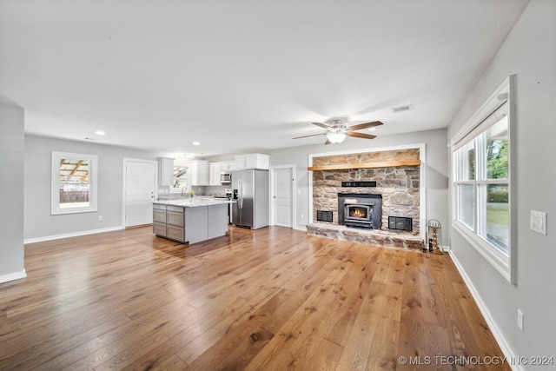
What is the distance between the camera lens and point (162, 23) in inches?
56.1

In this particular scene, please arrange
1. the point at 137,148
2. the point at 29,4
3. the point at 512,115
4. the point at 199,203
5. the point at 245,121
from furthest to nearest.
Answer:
1. the point at 137,148
2. the point at 199,203
3. the point at 245,121
4. the point at 512,115
5. the point at 29,4

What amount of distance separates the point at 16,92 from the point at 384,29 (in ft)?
13.0

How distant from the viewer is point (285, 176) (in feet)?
21.1

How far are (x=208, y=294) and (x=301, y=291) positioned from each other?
111 cm

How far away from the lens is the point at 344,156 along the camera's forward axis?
5.34 meters

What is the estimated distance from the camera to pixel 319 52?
1.75 metres

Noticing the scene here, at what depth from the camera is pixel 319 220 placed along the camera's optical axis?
5688 mm

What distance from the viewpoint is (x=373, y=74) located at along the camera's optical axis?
2.09 metres

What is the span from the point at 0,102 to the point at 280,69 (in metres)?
3.71

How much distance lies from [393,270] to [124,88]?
14.3 feet

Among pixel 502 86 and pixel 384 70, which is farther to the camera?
pixel 384 70

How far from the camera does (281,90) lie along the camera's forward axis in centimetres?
245

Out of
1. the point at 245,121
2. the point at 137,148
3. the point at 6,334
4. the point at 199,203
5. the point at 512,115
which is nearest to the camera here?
the point at 512,115

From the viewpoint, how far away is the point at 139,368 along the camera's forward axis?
4.80 feet

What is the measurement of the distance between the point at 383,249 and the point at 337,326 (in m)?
2.75

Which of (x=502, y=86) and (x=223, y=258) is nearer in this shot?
(x=502, y=86)

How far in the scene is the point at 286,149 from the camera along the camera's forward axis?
20.8ft

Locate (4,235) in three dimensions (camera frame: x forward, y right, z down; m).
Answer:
(2.81, -3.73, 0.69)

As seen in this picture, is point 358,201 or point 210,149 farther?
point 210,149

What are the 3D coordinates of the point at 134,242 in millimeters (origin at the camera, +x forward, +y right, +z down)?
(4660, -3248, 1295)

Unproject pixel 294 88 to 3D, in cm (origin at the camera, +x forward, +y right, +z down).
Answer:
(239, 20, -113)

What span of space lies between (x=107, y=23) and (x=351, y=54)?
72.6 inches
